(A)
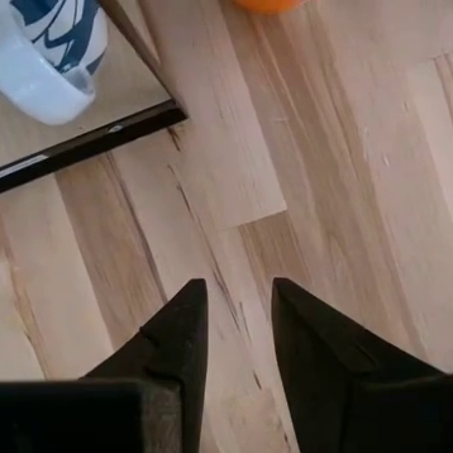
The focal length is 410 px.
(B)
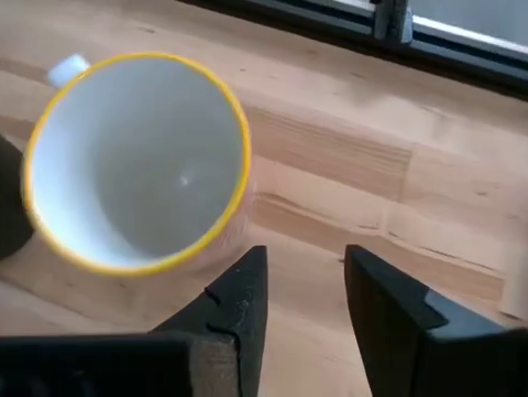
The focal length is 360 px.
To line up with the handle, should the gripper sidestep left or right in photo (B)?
left
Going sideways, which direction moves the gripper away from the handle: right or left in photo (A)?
right
